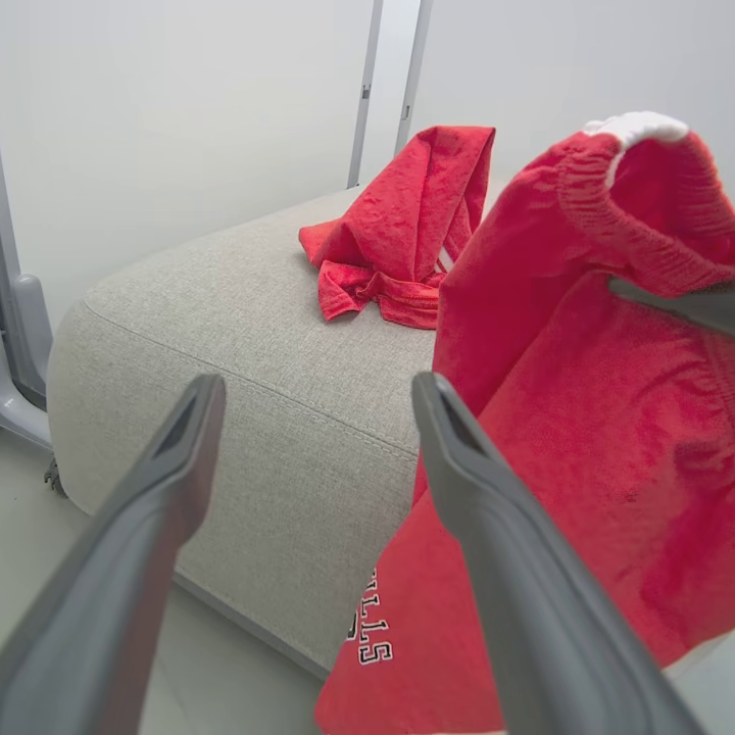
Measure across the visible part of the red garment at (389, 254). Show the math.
Physical span ~ 13.1 cm
Endpoints: (383, 317), (399, 153)
Span in pixels = sqrt((399 - 383)**2 + (317 - 153)**2) = 165 px
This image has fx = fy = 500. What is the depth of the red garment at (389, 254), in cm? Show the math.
Distance = focal length * physical span / span in pixels = 500 * 13.1 / 165 = 39.7 cm
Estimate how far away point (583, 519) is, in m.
0.180
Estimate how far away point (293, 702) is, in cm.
48.5
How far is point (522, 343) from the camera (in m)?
0.197
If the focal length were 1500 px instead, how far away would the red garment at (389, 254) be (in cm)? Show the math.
Distance = focal length * physical span / span in pixels = 1500 * 13.1 / 165 = 119.1 cm
